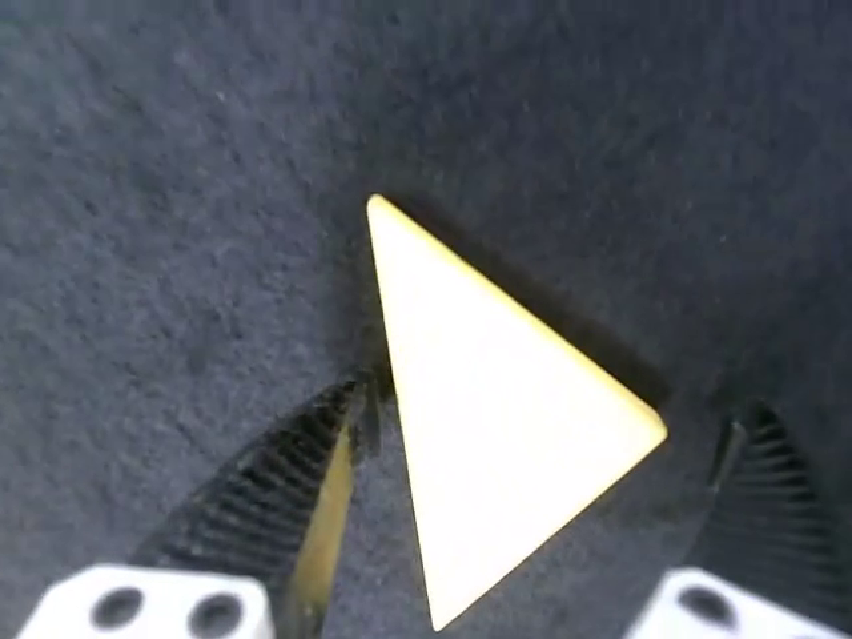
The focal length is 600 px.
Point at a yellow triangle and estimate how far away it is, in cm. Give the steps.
Location: (499, 413)
Edge pixels: (399, 412), (656, 371)
Span in pixels = sqrt((656 - 399)^2 + (412 - 371)^2) = 260 px
Actual span: about 5.0 cm
Depth = focal length * actual span / span in pixels = 600 * 5.0 / 260 = 11.5 cm
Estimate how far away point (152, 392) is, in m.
0.12
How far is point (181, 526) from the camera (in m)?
0.09
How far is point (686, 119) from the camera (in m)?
0.10
